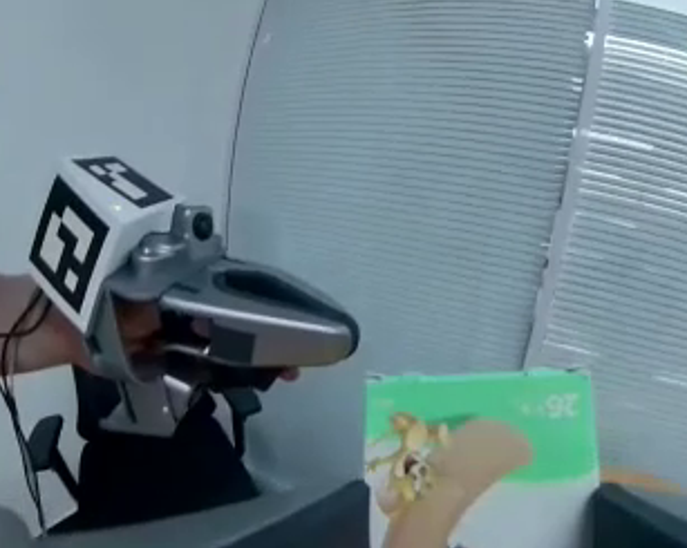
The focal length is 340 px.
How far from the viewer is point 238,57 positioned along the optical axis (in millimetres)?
1228

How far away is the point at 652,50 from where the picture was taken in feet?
1.656

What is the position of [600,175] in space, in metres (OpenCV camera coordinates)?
(0.555, -0.248, 0.608)

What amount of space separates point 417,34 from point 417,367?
928 mm

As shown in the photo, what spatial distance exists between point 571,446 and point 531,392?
0.020 metres

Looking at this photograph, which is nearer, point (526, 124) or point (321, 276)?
point (526, 124)

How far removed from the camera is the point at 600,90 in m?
0.588

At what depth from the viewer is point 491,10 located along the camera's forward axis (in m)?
0.718

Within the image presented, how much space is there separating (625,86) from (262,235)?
1136mm

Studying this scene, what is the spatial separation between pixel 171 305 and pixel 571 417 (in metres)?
0.188

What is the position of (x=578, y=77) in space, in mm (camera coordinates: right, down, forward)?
(498, -489, 613)

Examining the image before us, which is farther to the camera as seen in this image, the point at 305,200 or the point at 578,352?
the point at 305,200

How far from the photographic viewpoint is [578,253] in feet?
2.132

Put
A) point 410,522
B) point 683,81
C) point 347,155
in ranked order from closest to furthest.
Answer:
point 410,522
point 683,81
point 347,155

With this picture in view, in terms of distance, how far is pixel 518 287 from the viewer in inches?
29.03

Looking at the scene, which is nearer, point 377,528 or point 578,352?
point 377,528

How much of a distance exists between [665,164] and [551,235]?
32.3 centimetres

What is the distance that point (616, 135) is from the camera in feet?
1.899

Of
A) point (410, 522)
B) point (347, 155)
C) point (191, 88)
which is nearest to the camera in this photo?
point (410, 522)

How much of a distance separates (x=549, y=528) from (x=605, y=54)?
3.096 feet

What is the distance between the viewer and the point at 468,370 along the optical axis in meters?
0.830

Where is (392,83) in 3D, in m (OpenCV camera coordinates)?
(0.105, -0.521, 0.888)

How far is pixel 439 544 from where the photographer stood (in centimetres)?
8.2
